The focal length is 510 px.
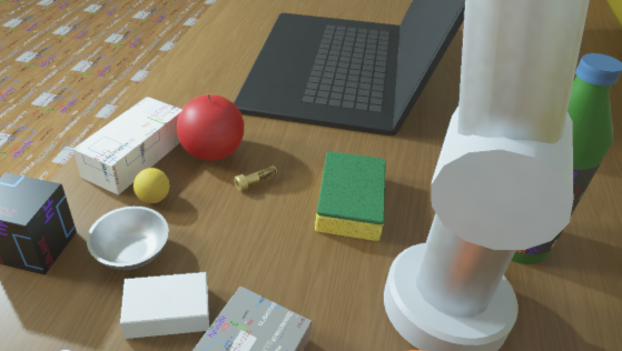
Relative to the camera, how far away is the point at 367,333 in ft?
1.549

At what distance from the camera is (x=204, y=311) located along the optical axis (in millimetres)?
443

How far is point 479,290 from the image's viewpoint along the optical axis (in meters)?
0.430

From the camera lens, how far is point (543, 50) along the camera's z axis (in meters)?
0.300

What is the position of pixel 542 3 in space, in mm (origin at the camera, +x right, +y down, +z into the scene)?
(121, -91, 284)

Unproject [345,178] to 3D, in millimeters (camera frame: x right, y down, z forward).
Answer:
(37, 3, 584)

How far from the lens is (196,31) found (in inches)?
35.81

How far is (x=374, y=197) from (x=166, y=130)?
0.265m

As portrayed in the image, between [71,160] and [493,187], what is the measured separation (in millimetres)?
497

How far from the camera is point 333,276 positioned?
0.518 metres

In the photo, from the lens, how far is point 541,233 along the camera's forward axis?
0.354m

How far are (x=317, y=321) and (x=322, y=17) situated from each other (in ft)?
2.118

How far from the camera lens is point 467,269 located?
41.5cm

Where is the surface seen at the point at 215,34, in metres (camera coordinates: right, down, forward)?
(-0.172, -0.253, 0.904)

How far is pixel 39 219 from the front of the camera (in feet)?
1.496
